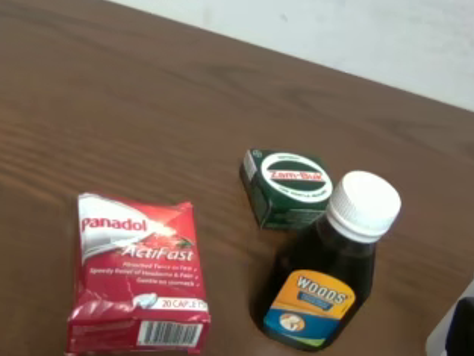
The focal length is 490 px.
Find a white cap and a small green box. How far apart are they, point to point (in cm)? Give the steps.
White cap: pixel (367, 202), depth ≈ 22.3 cm
Small green box: pixel (288, 187), depth ≈ 35.6 cm
Gap in the image plane ≈ 1.3 cm
Depth gap = 35.6 − 22.3 = 13.3 cm
Straight-line distance = √(gap in the image plane² + depth gap²) = √(1.3² + 13.3²) = 13.4 cm
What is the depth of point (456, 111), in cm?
61.1
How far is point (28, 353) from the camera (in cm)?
24.2
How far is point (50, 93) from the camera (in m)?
0.427
